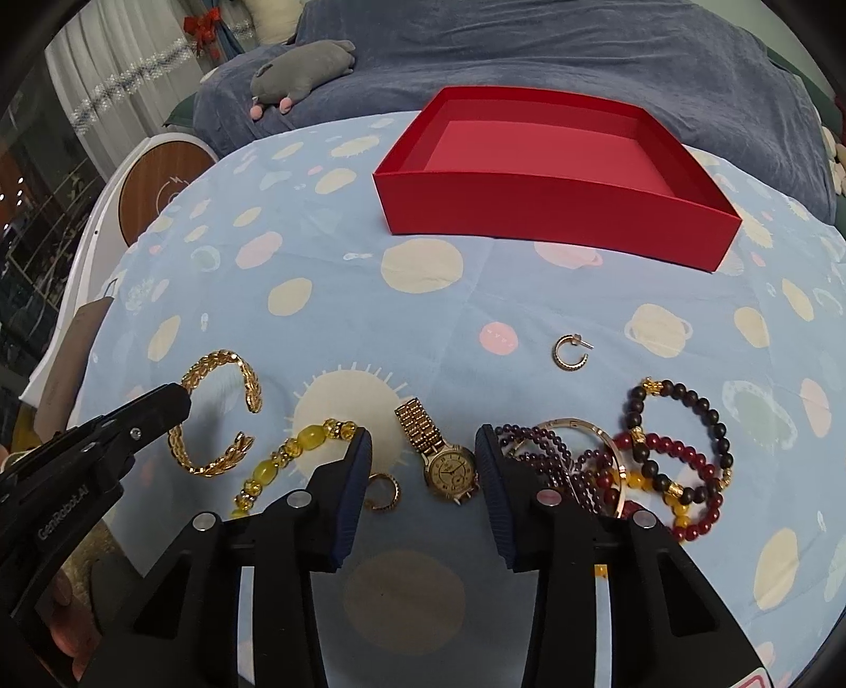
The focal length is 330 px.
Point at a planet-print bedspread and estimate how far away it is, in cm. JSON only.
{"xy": [277, 261], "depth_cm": 22.5}
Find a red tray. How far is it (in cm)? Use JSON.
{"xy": [489, 161], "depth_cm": 25.4}
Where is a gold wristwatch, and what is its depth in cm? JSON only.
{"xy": [448, 464], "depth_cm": 12.6}
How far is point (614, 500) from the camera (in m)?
0.10
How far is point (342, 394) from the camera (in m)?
0.16
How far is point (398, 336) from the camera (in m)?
0.17
